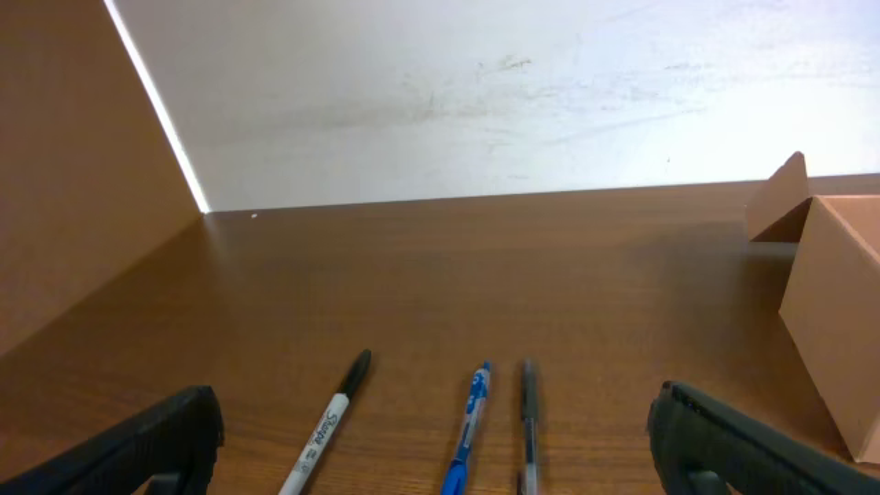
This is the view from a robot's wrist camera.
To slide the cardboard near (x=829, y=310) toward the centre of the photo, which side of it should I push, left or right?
right
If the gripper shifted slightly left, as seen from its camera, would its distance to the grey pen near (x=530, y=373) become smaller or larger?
larger
